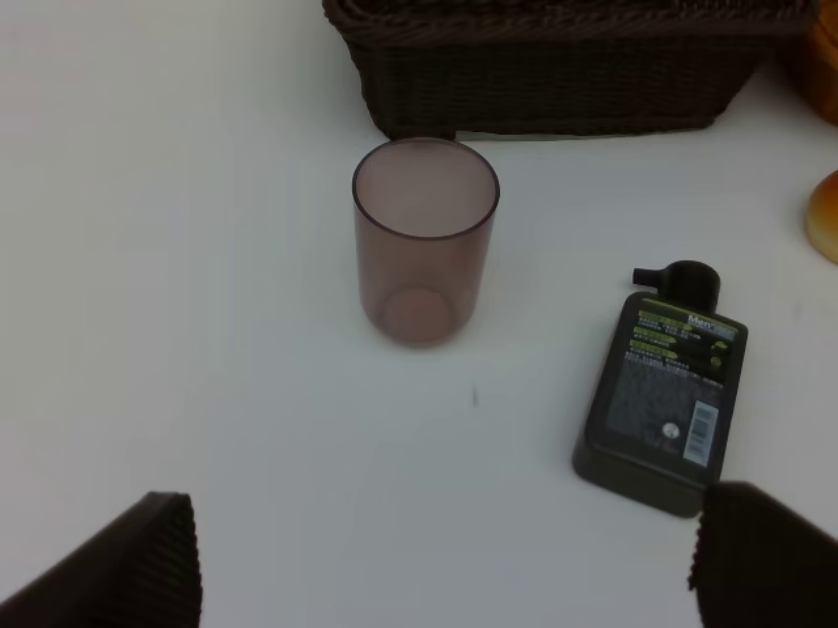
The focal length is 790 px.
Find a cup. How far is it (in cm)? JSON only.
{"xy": [424, 242], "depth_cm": 35.4}
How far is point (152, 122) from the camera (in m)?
0.524
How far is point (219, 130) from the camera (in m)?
0.524
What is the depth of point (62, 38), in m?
0.567
